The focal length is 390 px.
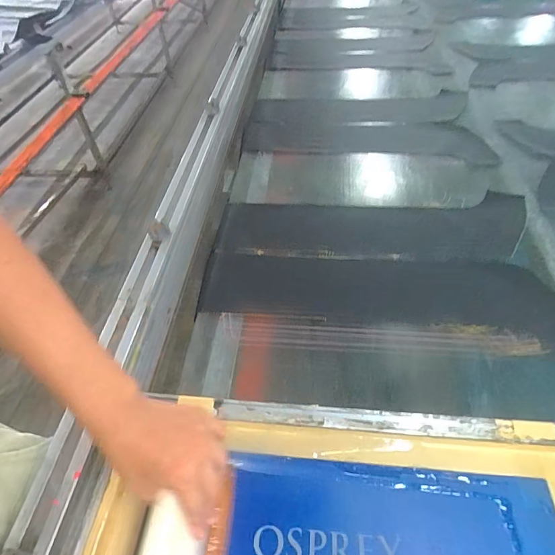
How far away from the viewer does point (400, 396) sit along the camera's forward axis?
1.711ft

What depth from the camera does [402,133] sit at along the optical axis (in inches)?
36.26

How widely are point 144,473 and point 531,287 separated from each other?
582 millimetres

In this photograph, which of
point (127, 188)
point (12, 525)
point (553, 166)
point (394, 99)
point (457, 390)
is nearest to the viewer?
point (12, 525)

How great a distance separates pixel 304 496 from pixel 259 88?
1.107m

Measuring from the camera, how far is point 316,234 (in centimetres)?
71.1

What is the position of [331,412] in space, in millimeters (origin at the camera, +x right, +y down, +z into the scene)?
(66, 166, 479)

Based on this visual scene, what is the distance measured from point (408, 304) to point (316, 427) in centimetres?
24.9

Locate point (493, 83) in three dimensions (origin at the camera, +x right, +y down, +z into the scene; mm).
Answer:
(570, -512, 1030)

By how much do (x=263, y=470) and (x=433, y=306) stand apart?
0.342 meters

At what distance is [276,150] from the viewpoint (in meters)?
0.895

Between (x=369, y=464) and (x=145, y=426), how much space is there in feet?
0.869

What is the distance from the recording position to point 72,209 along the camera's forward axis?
75.18 inches

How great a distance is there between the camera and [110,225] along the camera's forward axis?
1.894 m

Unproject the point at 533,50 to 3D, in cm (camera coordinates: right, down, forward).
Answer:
(71.0, -62.8, 108.0)

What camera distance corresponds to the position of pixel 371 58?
1178 millimetres

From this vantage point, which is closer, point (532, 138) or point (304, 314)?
point (304, 314)

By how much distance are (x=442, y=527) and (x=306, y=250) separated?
0.440 metres

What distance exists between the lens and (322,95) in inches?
43.17

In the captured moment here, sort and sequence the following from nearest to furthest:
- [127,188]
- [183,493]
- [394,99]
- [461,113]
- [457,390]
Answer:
[183,493] < [457,390] < [461,113] < [394,99] < [127,188]

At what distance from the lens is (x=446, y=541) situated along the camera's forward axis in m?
0.406

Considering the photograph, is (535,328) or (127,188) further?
(127,188)

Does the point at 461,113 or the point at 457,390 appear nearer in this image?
the point at 457,390
